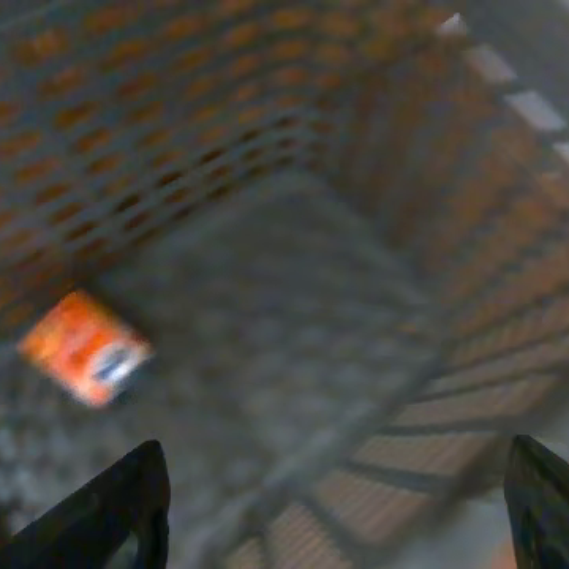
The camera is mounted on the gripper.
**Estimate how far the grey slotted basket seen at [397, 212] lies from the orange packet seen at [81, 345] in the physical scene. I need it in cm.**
25.7 centimetres

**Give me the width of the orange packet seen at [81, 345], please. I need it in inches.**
3.0 inches

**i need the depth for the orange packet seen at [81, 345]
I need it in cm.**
36.7 centimetres

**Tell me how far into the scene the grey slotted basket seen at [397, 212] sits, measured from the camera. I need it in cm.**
41.3 centimetres

